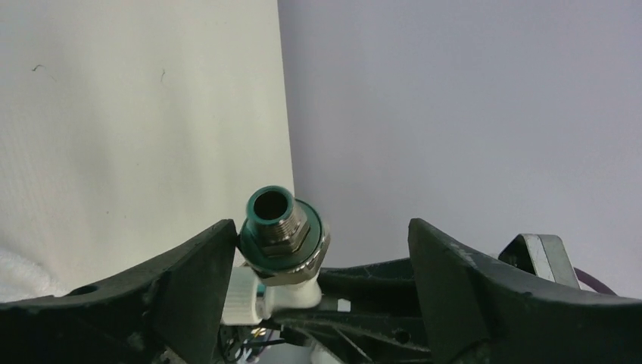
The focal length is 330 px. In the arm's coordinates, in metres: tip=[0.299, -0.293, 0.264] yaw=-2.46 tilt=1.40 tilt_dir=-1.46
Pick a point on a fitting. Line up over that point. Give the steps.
Fitting: pixel (284, 244)
Where the gripper would land: (320, 224)
Gap right in the image ≈ -0.018 m
Gap up in the image ≈ -0.008 m
Image right, in the arm's axes = (cos(yaw), sin(yaw)) = (cos(-2.46), sin(-2.46)) = (-0.777, -0.630)
Image up, in the arm's axes = (-sin(yaw), cos(yaw)) = (0.630, -0.777)
Move = gap right * image right + gap up * image up = -0.018 * (-0.777, -0.630) + (-0.008) * (0.630, -0.777) = (0.009, 0.018) m
New position = tip + move = (0.299, -0.293) + (0.009, 0.018) = (0.308, -0.275) m
Length of the move = sqrt(0.009^2 + 0.018^2) = 0.02012 m
Lined up before the move (within 0.02 m)? 0.02012 >= 0.02, so no
